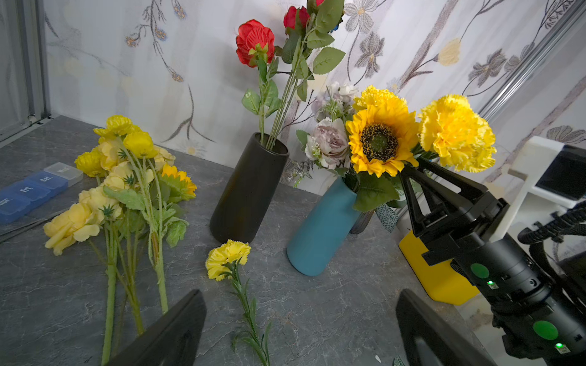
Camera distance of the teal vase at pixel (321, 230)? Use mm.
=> 405 millimeters or so.
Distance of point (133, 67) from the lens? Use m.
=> I'd say 0.48 meters.
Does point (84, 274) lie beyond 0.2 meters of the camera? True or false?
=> True.
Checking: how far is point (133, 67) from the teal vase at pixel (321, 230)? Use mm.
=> Approximately 531 millimeters.
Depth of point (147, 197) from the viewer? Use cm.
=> It's 33 centimeters away.
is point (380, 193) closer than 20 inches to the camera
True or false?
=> True.
